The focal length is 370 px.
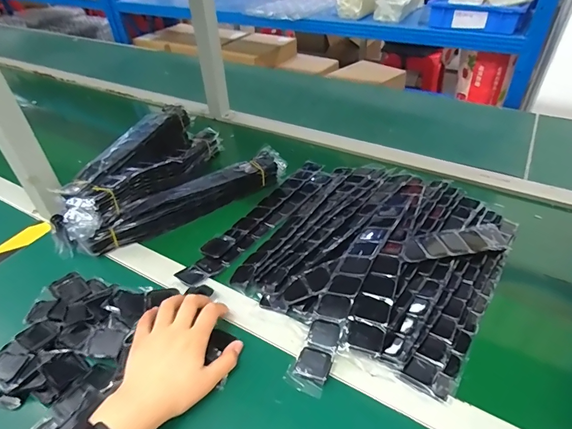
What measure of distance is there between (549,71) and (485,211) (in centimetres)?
79.7

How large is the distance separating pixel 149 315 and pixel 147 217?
0.586ft

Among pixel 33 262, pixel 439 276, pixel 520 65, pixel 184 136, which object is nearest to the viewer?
pixel 439 276

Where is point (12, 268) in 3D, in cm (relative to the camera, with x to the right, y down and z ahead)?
(-40.7, 8.1, 54.8)

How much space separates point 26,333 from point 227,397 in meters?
0.26

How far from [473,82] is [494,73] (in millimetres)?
71

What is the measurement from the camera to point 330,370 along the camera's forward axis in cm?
39.7

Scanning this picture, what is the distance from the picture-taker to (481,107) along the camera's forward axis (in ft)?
2.95

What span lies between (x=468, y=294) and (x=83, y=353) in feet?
1.51

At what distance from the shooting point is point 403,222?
0.53m

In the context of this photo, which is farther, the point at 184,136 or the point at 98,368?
the point at 184,136

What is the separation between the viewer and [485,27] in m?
1.17

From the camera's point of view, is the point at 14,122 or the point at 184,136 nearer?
the point at 14,122

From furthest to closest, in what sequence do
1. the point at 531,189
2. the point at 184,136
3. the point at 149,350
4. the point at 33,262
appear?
the point at 184,136 → the point at 531,189 → the point at 33,262 → the point at 149,350

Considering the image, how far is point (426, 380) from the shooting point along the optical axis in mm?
382

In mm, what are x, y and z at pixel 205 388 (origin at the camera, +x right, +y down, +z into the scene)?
(-82, 177, 374)

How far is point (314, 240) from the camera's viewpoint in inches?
21.12

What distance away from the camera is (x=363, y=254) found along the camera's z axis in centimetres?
48.3

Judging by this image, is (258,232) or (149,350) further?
(258,232)

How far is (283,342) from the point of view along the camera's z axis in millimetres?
429

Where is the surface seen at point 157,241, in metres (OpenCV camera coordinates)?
(-0.204, 0.043, 0.585)

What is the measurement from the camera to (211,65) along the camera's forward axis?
32.60 inches

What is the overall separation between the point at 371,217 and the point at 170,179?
348mm
